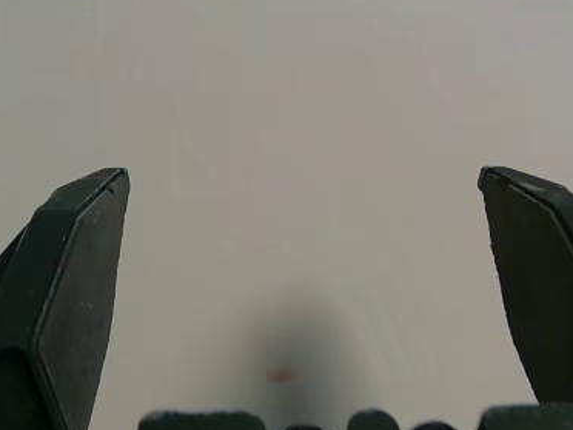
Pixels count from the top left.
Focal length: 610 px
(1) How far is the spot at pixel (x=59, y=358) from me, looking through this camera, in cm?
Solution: about 9 centimeters
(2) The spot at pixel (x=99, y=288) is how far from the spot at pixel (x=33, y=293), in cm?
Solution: about 2 centimeters
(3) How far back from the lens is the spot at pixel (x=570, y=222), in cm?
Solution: about 10 centimeters
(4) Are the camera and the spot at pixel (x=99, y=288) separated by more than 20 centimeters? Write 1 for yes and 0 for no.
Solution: 0
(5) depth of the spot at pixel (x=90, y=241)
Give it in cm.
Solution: about 10 centimeters
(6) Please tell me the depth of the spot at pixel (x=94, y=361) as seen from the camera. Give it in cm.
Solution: about 10 centimeters
